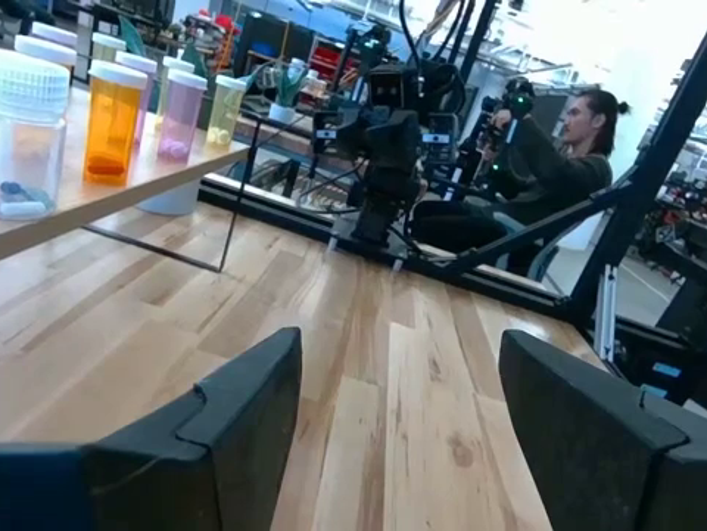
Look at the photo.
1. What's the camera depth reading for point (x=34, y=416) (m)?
Approximately 0.297 metres
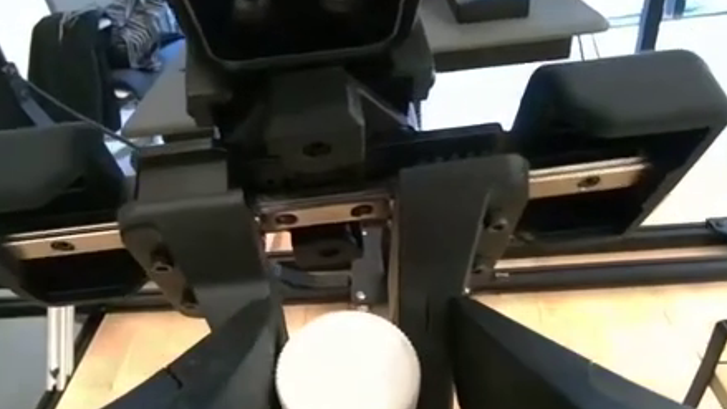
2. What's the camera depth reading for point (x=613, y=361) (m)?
Approximately 0.491 metres
